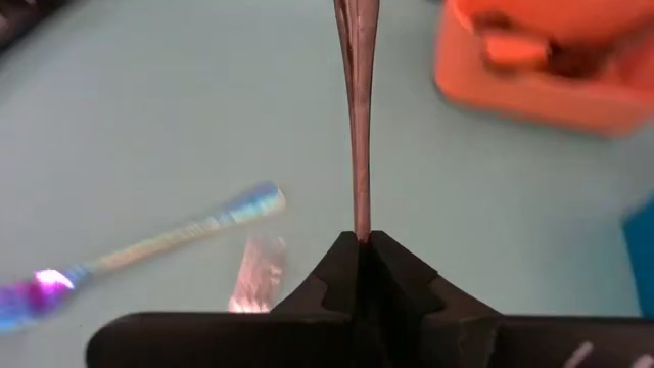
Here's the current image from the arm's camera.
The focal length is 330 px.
In this image, the depth of the orange tray at column 542, row 61 is roughly 30.7 cm.
The z-distance from the camera to the spot at pixel column 251, row 16 is 33.7 cm.
The range from the camera to the spot at pixel column 432, row 301 is 6.2 cm.
The spot at pixel column 475, row 145 lies at roughly 27.3 cm from the camera.
The nearer to the camera, of the spot at pixel column 370, row 300 and the spot at pixel column 220, row 43, is the spot at pixel column 370, row 300.
Measured from the camera, the spot at pixel column 269, row 152 is 25.6 cm away.
The distance between the lens and the spot at pixel column 425, row 128 is 27.9 cm.
